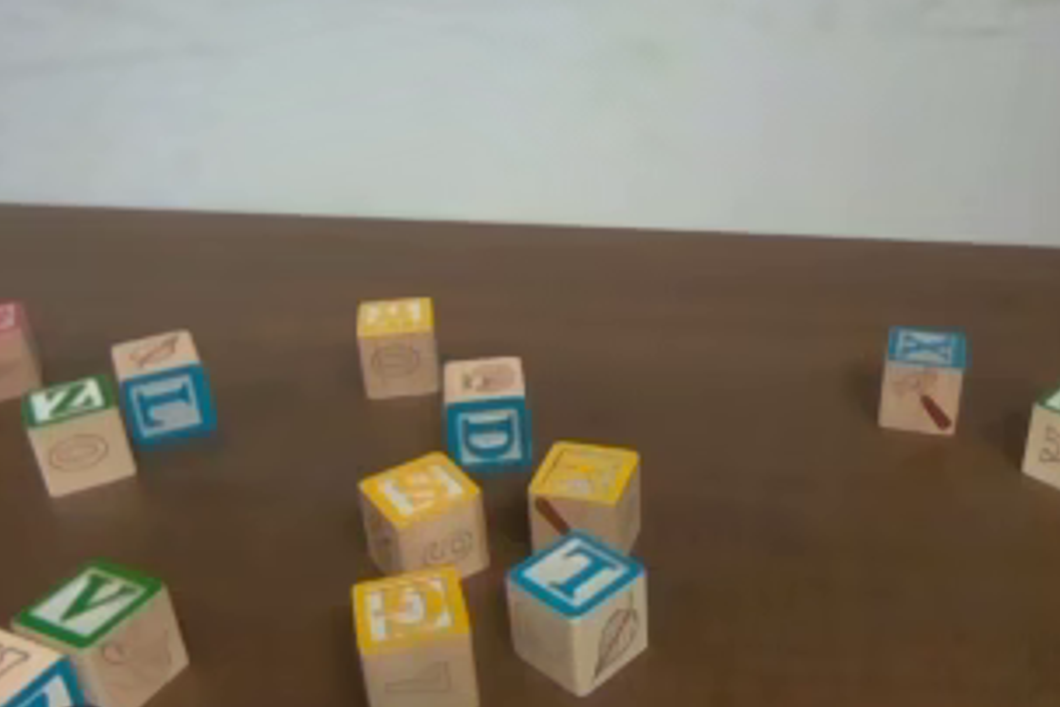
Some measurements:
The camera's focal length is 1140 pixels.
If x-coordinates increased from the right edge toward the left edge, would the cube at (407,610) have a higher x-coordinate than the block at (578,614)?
Yes.
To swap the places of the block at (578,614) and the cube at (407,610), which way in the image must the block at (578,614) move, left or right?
Left.
